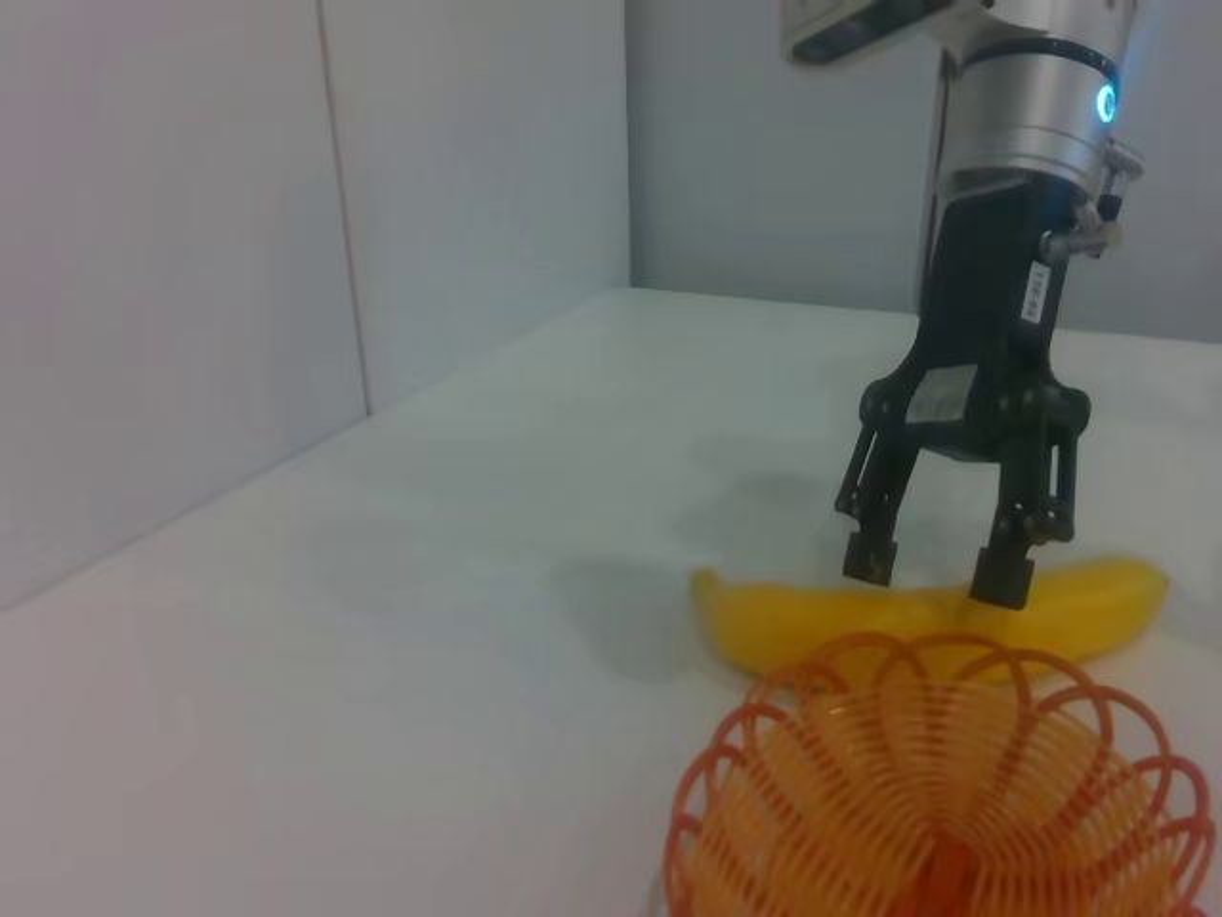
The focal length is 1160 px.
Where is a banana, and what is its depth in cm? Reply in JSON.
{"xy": [1089, 606], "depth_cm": 44.9}
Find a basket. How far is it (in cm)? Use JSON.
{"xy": [909, 793], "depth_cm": 35.7}
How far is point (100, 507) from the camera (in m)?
0.56
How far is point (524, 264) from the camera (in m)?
0.87
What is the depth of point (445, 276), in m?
0.78
